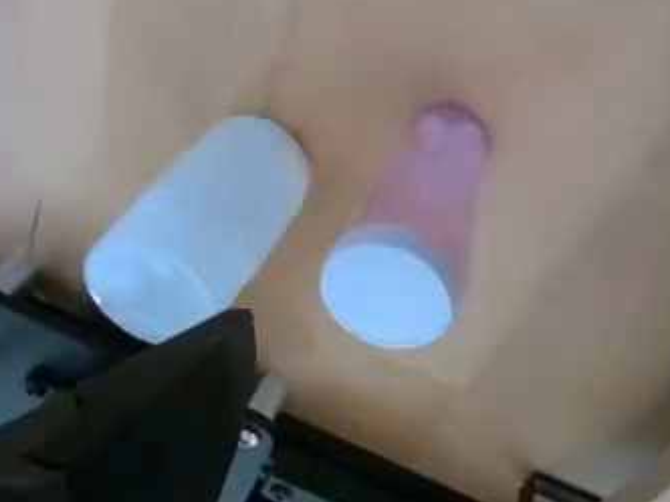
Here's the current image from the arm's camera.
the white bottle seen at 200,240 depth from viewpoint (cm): 15
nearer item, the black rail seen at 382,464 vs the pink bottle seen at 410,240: pink bottle
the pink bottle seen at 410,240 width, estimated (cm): 2
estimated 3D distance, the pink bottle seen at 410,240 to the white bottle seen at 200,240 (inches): 2
